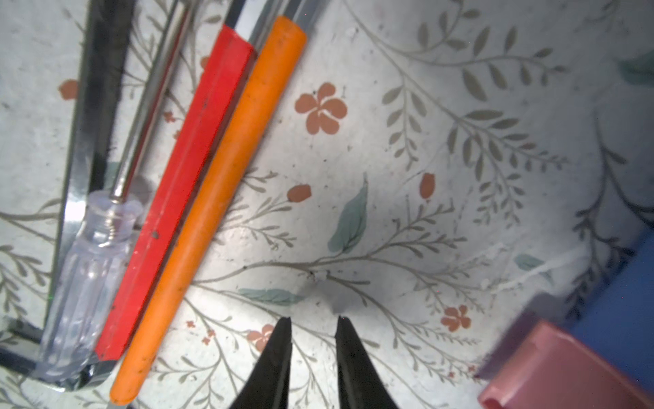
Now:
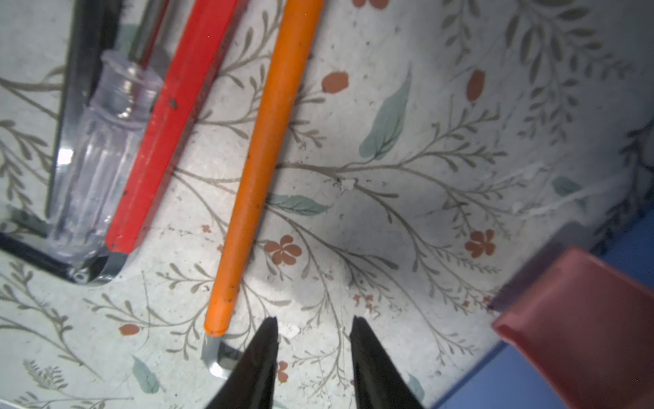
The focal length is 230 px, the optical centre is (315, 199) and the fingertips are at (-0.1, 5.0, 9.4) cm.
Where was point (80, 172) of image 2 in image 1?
[67, 296]
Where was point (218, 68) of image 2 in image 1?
[196, 193]
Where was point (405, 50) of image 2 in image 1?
[359, 163]
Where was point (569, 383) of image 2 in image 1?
out of view
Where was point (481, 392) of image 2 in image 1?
out of view
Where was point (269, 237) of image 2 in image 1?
[251, 327]
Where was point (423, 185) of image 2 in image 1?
[392, 271]
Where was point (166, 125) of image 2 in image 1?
[149, 252]
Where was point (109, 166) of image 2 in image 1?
[95, 288]
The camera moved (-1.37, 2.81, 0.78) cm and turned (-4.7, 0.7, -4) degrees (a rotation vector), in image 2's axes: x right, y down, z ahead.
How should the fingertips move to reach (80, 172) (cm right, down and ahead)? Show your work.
Same point in image 1: (67, 296)
Lens distortion: small, but non-square pixels can throw off triangulation
Estimated depth ≈ 8.0 cm
Right of the camera = (x - centre x) * depth / focal length = (80 - 315) * 8.0 / 230 = -8.2 cm
Down from the camera = (y - centre y) * depth / focal length = (172 - 199) * 8.0 / 230 = -0.9 cm
From the fingertips = (right, down, depth) - fingertips = (-8.2, -0.9, 8.0) - (-0.1, 5.0, 9.4) = (-8.1, -5.9, -1.4) cm
Would closing now pinch that exact spot? no
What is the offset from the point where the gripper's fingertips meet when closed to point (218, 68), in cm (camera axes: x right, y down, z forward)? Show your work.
Same point in image 1: (196, 193)
Lens distortion: small
Without the rotation = (196, 193) rotated by (4.7, -0.7, 4) degrees = (193, 165)
Shift in y = 165 - 68 = 97 px
Pixels from centre = 165 - 199 = -34 px
Depth = (focal length * move down - pixels from centre * move ahead) / shift = (230 * 2.81 - (-34) * 0.78) / 97 = (646.3 - (-26.52)) / 97 = 672.82 / 97 = 6.9 cm
Right of the camera ≈ -2.9 cm
Down from the camera ≈ -3.7 cm
From the fingertips = (right, down, depth) - fingertips = (-2.9, -3.7, 6.9) - (-0.1, 5.0, 9.4) = (-2.8, -8.7, -2.5) cm
Would closing now pinch that exact spot? no
